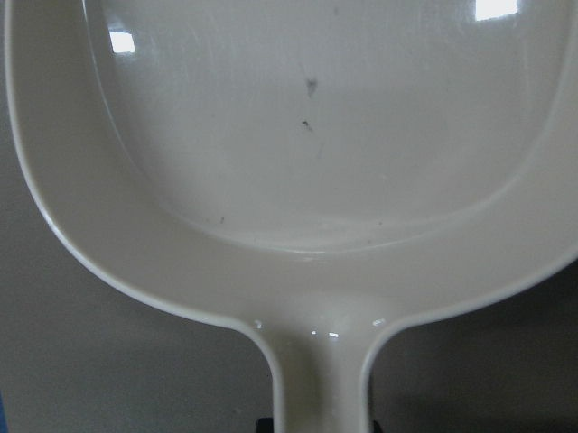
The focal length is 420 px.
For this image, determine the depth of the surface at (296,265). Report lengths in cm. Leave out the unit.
17.4
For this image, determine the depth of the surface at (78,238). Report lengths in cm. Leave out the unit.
15.7
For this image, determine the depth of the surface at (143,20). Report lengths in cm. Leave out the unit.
18.8
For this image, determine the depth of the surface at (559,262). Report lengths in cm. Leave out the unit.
12.9
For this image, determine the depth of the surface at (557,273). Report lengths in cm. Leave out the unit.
19.3
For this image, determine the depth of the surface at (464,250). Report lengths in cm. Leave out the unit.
15.8
